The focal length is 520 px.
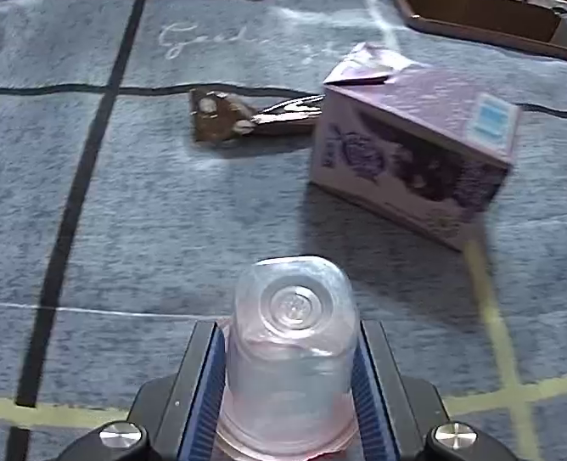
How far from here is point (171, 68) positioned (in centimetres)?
25.0

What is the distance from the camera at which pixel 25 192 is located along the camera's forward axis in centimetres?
18.6

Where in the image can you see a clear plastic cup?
(289, 323)

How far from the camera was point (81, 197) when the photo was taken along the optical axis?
18.8 cm

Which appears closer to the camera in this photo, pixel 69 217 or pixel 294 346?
pixel 294 346

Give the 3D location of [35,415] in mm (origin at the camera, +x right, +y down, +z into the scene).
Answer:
(-71, 54, 132)

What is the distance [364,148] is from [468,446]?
0.406 ft

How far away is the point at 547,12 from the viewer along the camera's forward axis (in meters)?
0.369

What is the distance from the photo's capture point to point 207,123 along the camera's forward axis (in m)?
0.211

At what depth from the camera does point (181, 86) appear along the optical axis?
0.242 metres

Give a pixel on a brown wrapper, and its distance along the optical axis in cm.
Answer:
(233,119), 21.3 cm

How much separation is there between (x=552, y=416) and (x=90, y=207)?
0.586ft

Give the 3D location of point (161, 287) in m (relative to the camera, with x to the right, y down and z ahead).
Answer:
(-0.040, 0.019, 0.168)

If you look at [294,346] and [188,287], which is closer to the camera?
[294,346]

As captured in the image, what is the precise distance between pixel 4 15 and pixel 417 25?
263 mm

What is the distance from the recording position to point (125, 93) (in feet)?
0.766

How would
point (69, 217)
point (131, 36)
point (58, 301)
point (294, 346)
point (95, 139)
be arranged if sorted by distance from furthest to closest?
point (131, 36) > point (95, 139) > point (69, 217) > point (58, 301) > point (294, 346)

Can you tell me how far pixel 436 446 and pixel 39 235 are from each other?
0.152 meters

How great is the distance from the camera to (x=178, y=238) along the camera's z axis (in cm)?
18.2
